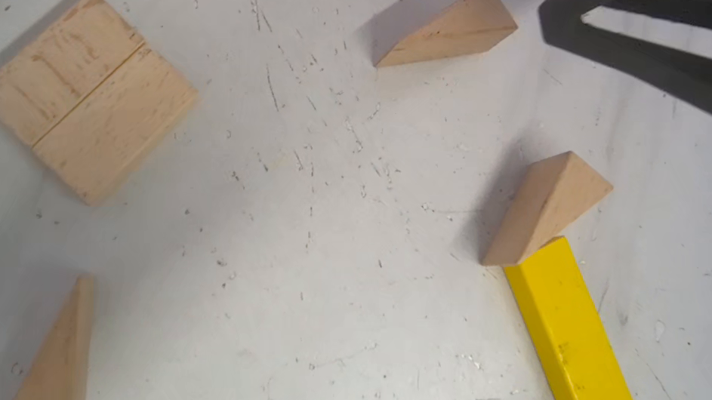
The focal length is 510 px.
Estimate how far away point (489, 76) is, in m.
0.262
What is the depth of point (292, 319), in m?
0.212
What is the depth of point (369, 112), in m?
0.239
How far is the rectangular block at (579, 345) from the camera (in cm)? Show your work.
Actual size: about 3.2 cm
Opposite edges: (541, 362), (606, 335)
Size in the image = sqrt((606 - 541)^2 + (362 - 335)^2) = 70 px
Distance from the camera = focal length * actual size / size in the image = 510 * 3.2 / 70 = 23.3 cm
